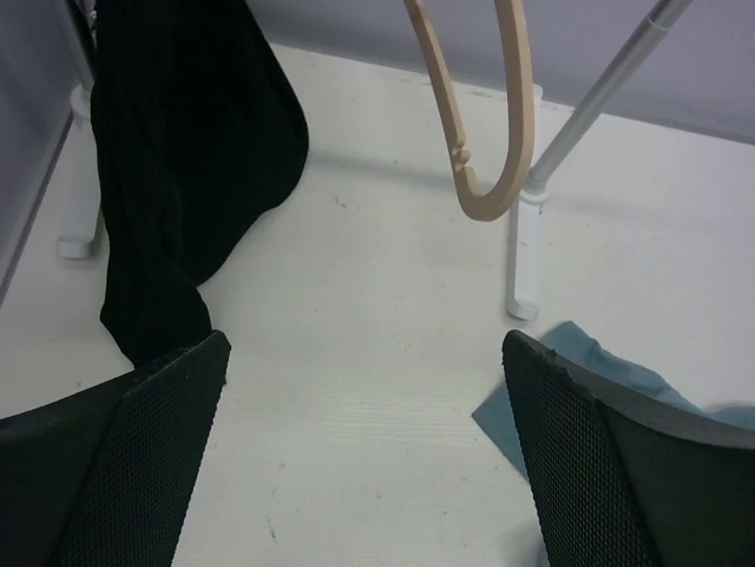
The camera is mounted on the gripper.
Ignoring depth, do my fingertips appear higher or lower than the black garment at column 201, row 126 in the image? The fingertips are lower in the image.
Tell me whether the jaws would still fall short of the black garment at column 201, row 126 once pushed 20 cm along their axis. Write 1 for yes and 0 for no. 1
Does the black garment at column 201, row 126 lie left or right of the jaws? From what I can see, left.
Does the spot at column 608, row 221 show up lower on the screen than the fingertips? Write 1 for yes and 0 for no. 0.
